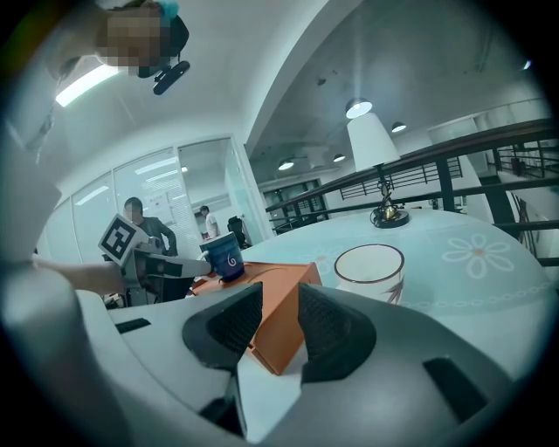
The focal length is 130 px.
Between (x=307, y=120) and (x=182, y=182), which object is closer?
(x=182, y=182)

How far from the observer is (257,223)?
2034mm

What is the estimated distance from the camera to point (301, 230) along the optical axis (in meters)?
0.742

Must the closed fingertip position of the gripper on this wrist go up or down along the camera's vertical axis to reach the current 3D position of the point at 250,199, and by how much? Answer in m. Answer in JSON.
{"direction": "up", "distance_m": 0.386}

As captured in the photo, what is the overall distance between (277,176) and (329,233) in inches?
184.90

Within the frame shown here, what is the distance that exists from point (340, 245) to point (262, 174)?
185.03 inches

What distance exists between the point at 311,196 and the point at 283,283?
1.134m

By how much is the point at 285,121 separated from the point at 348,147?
331.2 centimetres

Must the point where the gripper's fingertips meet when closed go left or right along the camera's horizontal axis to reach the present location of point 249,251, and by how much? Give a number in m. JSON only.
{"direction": "left", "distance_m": 0.156}

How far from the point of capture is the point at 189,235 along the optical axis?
1.593 meters

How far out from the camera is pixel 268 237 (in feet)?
6.719

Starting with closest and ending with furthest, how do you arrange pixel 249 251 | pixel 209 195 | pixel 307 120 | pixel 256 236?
pixel 249 251 → pixel 256 236 → pixel 307 120 → pixel 209 195

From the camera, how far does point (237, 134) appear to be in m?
1.881

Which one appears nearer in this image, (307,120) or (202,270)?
(202,270)

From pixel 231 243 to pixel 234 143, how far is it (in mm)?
2159

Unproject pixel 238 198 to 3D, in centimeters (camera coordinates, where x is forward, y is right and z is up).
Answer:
(260.5, -85.3, 46.3)

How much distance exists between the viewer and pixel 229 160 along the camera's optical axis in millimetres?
2266

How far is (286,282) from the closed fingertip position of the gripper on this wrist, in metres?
0.081

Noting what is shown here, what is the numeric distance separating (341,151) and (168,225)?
645.4cm

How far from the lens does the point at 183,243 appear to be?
61.17 inches

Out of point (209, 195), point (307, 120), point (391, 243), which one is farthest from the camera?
point (209, 195)

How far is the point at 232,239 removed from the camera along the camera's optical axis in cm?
25.1

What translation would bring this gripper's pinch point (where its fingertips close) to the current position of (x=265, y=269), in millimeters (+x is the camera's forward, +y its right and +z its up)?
(144, -22, -42)

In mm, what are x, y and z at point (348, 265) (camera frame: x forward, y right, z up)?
(146, 84, -54)

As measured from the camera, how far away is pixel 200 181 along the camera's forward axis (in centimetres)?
373.1

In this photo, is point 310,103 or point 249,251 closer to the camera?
point 249,251

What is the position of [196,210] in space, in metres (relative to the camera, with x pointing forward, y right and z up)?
(3.779, -2.656, 0.332)
